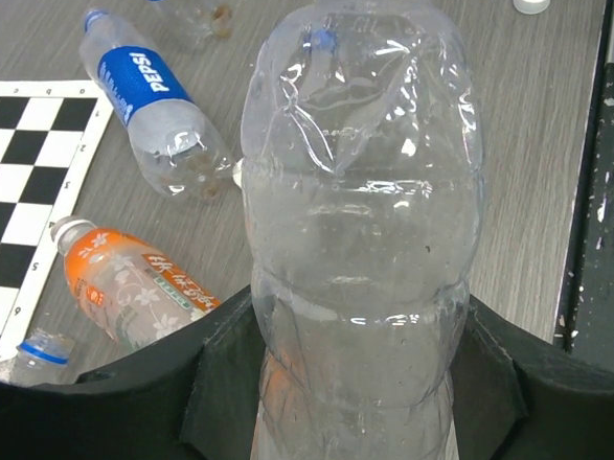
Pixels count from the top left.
- Determine the physical width of the blue-labelled bottle at [181, 153]. (Unit: cm) A rough figure will do. Reply in plain English.
- It's about 5 cm across.
- depth of the blue-labelled bottle at [181, 153]
(Unit: cm) A rough figure will do. Reply in plain English.
- Close to 31 cm.
